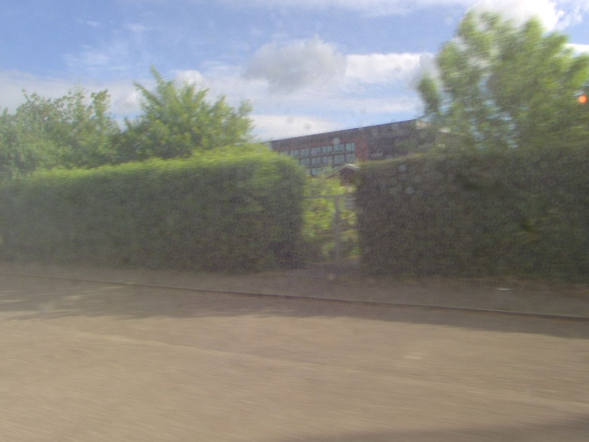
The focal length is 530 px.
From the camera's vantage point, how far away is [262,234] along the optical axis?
10.7 metres

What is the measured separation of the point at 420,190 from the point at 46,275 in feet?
29.5

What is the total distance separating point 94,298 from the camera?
9546 mm

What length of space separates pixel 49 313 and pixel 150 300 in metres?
1.53

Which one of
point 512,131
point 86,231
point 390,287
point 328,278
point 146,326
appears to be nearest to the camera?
point 146,326

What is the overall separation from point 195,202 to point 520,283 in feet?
21.7

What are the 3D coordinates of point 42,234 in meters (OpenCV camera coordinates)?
(-7.00, 0.37, 15.03)

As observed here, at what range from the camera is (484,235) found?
8.31 m

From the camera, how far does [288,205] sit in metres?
11.3

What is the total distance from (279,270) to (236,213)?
1649 mm

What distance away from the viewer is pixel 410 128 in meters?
10.4

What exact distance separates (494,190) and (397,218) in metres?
1.72

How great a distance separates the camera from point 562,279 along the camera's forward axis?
7.62 meters

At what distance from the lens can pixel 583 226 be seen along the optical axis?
746cm

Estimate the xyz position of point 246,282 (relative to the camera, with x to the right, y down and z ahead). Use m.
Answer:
(-0.90, 1.12, 10.01)

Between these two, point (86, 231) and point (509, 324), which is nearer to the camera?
point (509, 324)

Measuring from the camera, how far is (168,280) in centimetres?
1088

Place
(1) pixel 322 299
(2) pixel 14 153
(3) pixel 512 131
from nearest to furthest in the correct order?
(1) pixel 322 299, (3) pixel 512 131, (2) pixel 14 153

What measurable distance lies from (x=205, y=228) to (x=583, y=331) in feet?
24.1

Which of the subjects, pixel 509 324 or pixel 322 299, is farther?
pixel 322 299

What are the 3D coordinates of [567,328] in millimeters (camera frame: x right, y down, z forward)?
(3081, 1164, 5853)

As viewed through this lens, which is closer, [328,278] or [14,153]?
[328,278]

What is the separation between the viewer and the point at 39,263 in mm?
15336
